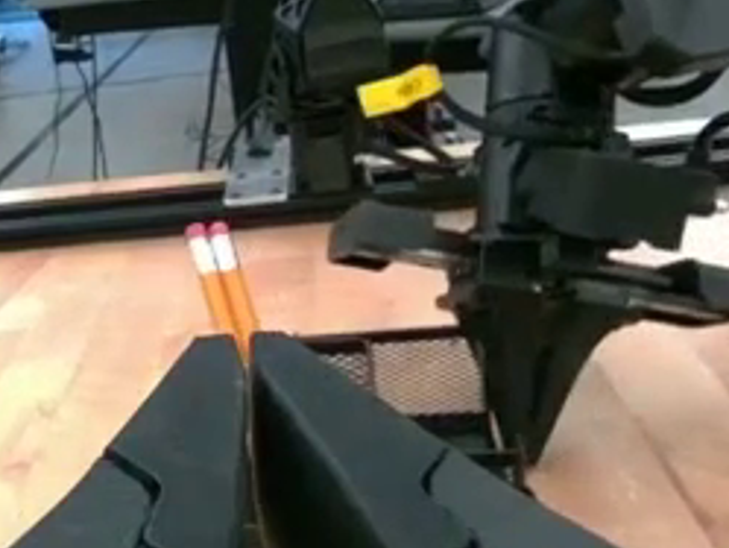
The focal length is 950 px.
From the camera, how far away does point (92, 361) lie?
0.55 meters

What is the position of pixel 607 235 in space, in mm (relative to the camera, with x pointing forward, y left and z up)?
(393, -89, 16)

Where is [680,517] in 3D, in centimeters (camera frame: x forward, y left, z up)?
(41.0, -11.7, -9.2)

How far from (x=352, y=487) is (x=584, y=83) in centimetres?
37.6

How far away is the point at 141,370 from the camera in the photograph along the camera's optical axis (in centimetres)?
54.0

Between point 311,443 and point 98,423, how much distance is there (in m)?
0.43

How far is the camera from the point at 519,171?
42.7cm

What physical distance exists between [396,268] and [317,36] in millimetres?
176

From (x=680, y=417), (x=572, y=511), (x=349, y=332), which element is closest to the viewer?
(x=572, y=511)

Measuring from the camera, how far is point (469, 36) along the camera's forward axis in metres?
1.11

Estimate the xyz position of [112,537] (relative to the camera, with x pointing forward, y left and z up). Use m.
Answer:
(0.061, 0.016, -0.017)

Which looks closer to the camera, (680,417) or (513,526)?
(513,526)

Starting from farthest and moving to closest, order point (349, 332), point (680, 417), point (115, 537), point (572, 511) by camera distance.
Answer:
point (349, 332) → point (680, 417) → point (572, 511) → point (115, 537)

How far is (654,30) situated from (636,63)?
1.8 centimetres

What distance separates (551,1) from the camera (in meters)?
0.42

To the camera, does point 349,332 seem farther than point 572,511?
Yes

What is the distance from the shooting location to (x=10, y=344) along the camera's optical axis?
1.891ft

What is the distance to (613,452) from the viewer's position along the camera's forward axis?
45.0 centimetres

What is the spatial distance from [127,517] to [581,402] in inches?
17.38

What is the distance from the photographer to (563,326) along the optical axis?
1.415ft

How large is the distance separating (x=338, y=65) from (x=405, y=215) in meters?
0.31

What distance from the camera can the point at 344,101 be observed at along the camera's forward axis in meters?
0.74
